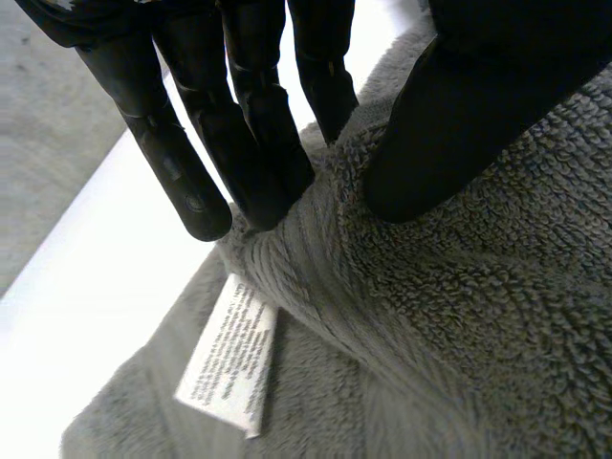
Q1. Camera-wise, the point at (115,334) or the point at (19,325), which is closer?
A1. The point at (115,334) is nearer the lens.

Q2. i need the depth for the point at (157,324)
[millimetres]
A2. I'd estimate 221mm.

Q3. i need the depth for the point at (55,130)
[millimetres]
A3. 555mm from the camera.

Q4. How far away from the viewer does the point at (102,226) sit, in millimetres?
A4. Maybe 399mm.

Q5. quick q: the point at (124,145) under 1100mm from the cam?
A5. yes

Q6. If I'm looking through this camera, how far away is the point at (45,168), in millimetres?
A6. Somewhere near 550mm.

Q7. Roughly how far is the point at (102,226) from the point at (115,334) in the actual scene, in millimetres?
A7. It's about 188mm.

